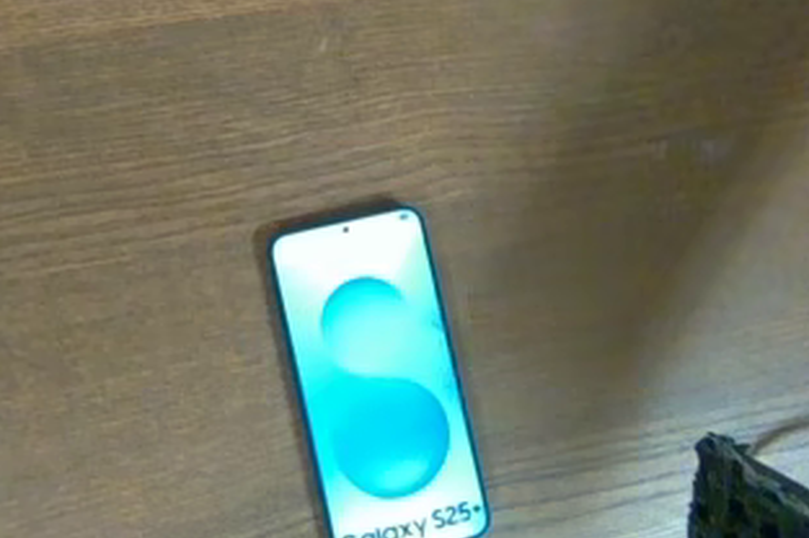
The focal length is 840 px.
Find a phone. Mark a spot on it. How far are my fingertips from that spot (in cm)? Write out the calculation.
Where the fingertips would meet: pixel (300, 490), depth ≈ 9.5 cm
Phone: pixel (363, 306), depth ≈ 39.0 cm
Ahead = object depth − fingertip depth = 39.0 − 9.5 = 29.5 cm
Right of the fingertips ≈ 2.6 cm
Down from the fingertips ≈ 1.9 cm
Distance = √(ahead² + right² + down²) = √(29.5² + 2.6² + 1.9²) = 29.7 cm
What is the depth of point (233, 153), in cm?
39.6
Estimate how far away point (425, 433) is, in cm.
38.9
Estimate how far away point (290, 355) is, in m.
0.389
